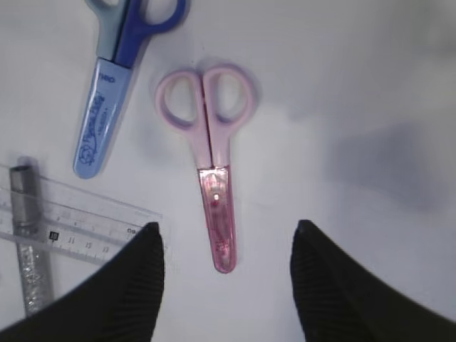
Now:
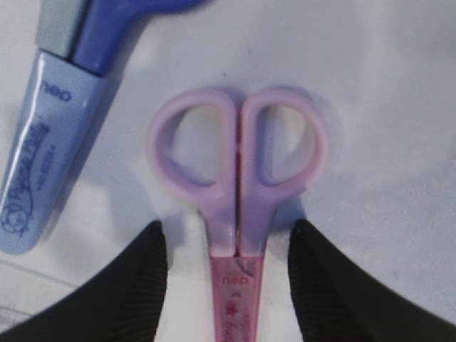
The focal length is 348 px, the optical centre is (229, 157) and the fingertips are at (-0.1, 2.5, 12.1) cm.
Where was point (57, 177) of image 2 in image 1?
[108, 126]
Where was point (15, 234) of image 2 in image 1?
[86, 164]
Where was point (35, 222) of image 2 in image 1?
[98, 155]
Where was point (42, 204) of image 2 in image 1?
[101, 143]
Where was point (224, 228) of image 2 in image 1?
[203, 150]
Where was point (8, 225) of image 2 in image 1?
[82, 158]
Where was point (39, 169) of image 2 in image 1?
[99, 122]
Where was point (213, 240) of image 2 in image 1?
[197, 159]
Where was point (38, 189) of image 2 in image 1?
[98, 134]
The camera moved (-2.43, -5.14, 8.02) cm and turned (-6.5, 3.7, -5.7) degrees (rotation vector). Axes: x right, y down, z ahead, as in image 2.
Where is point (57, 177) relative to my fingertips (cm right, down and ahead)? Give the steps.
Match in image 1: (108, 126)
Lens distortion: small
Without the rotation = (108, 126) rotated by (6.5, -3.7, 5.7) degrees = (86, 71)
Shift in y = 71 - 177 = -106 px
Pixels from centre = 71 - 157 = -86 px
Depth = (focal length × move down - pixels from centre × move ahead) / shift = (348 × (-5.14) - (-86) × 8.02) / (-106) = (-1788.72 - (-689.72)) / (-106) = -1099 / (-106) = 10.4 cm
Right of the camera = (x - centre x) × depth / focal length = (57 - 229) × 10.4 / 348 = -5.1 cm
Down from the camera = (y - centre y) × depth / focal length = (177 - 157) × 10.4 / 348 = 0.6 cm
From the fingertips = (right, down, depth) - fingertips = (-5.1, 0.6, 10.4) - (-0.1, 2.5, 12.1) = (-5.0, -1.9, -1.7) cm
Between the fingers? no
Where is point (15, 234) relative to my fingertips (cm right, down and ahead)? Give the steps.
Match in image 1: (86, 164)
Lens distortion: small
Without the rotation = (86, 164) rotated by (6.5, -3.7, 5.7) degrees = (60, 108)
Shift in y = 108 - 234 = -126 px
Pixels from centre = 108 - 157 = -49 px
Depth = (focal length × move down - pixels from centre × move ahead) / shift = (348 × (-5.14) - (-49) × 8.02) / (-126) = (-1788.72 - (-392.98)) / (-126) = -1395.74 / (-126) = 11.1 cm
Right of the camera = (x - centre x) × depth / focal length = (15 - 229) × 11.1 / 348 = -6.8 cm
Down from the camera = (y - centre y) × depth / focal length = (234 - 157) × 11.1 / 348 = 2.5 cm
From the fingertips = (right, down, depth) - fingertips = (-6.8, 2.5, 11.1) - (-0.1, 2.5, 12.1) = (-6.7, 0.0, -1.0) cm
Between the fingers? no
